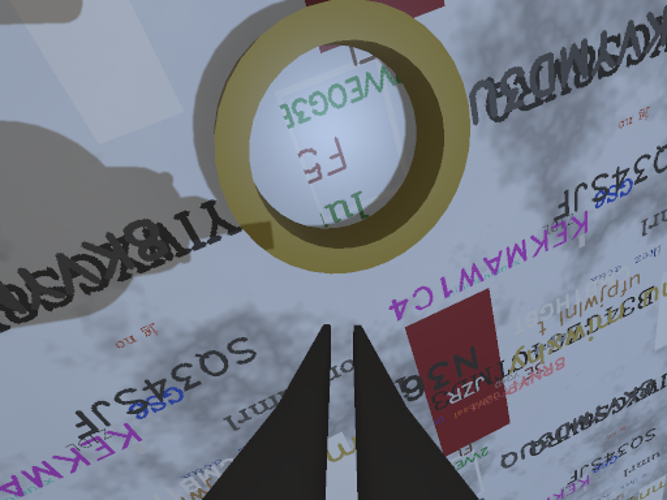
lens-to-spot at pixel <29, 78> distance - 13 cm
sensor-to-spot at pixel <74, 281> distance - 16 cm
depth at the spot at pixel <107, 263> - 16 cm
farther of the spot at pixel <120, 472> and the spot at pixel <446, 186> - the spot at pixel <120, 472>
